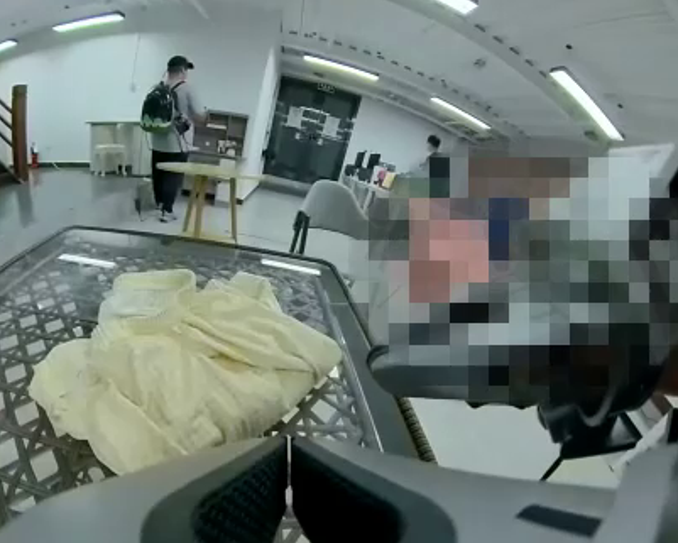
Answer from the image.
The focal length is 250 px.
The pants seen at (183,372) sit 0.15 m from the camera.
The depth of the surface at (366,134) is 5.68 m.
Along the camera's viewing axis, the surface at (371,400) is 0.28 m out.
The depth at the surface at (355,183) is 4.90 m.
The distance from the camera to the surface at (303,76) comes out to 4.87 m.
